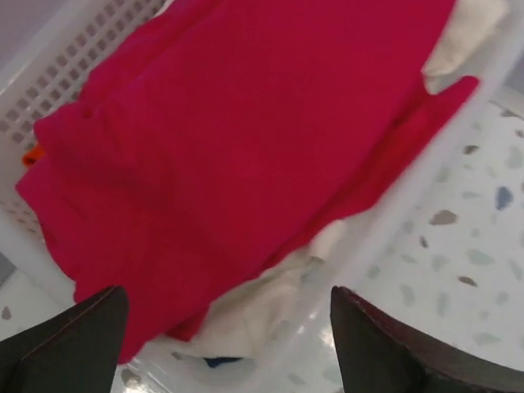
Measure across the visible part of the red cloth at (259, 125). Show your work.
Actual span: about 16.6 cm
Endpoints: (172, 6), (329, 221)
Span in pixels = sqrt((329 - 172)^2 + (221 - 6)^2) = 266 px
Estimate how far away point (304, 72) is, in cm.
22.5
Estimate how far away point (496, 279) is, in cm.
31.9
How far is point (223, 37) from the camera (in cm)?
22.1
